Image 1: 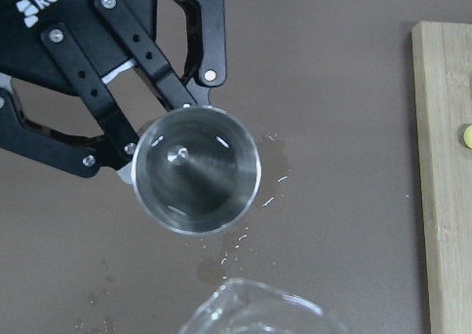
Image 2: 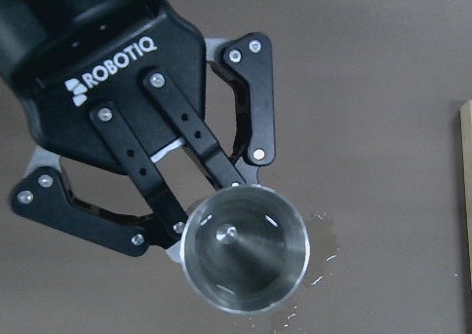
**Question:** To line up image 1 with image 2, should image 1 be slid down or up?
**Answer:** down

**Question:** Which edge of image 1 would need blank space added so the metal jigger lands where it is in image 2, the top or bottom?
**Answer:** top

